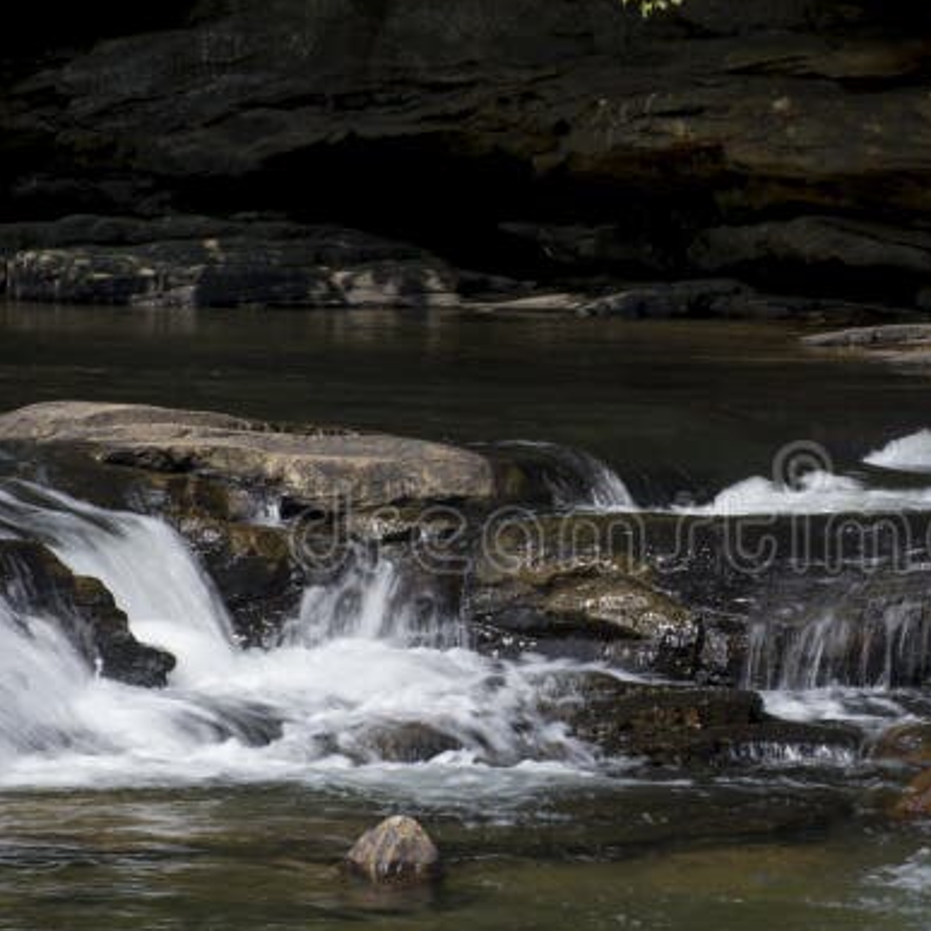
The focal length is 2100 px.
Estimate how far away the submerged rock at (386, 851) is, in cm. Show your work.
Edge pixels: (345, 853), (440, 854)
Physical size ≈ 29.1 cm
Size in the image = √((440 - 345)² + (854 - 853)²) = 95 px
Distance from the camera = focal length × physical size / size in the image = 2100 × 29.1 / 95 = 643.3 cm
